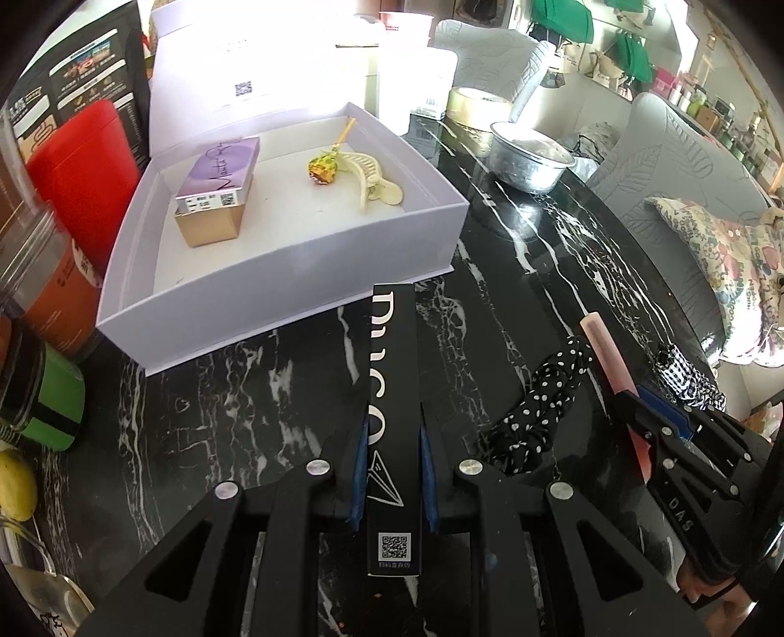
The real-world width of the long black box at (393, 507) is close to 2 cm.
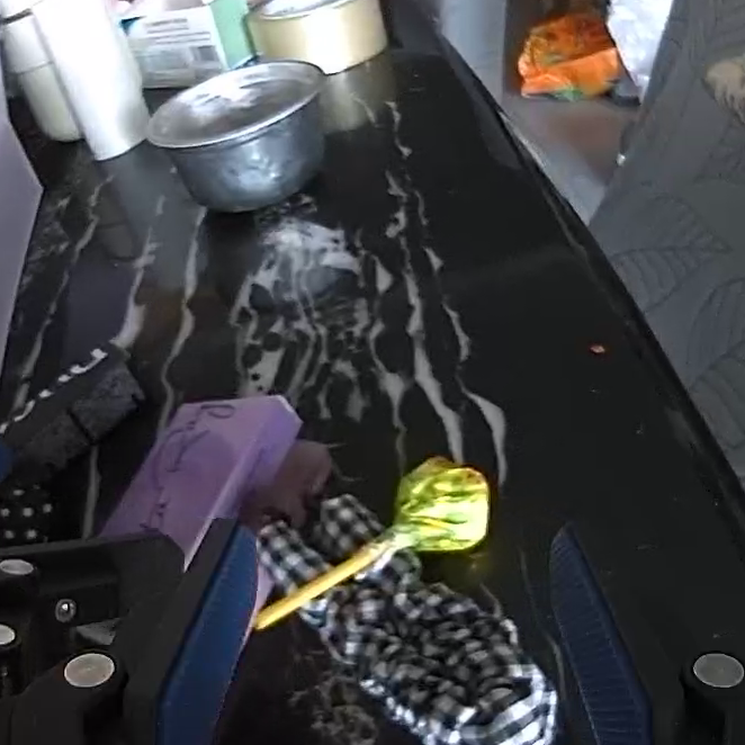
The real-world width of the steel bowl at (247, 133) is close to 8 cm.
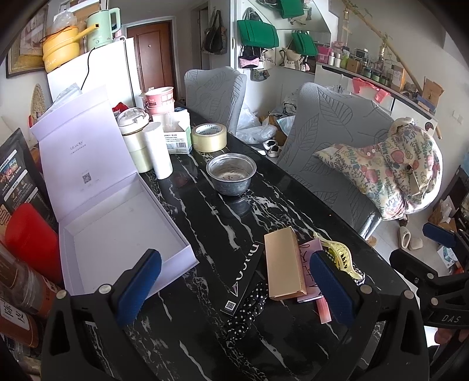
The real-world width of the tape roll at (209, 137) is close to 10 cm.
